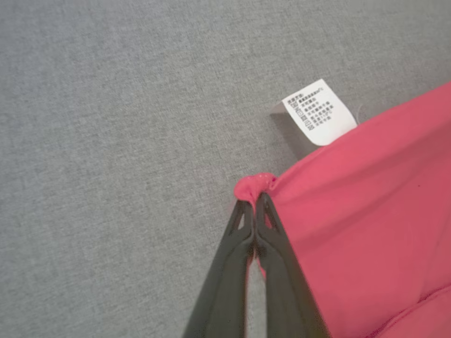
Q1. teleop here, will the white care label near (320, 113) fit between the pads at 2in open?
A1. Yep

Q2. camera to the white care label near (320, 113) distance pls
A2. It's roughly 4.9in from the lens.

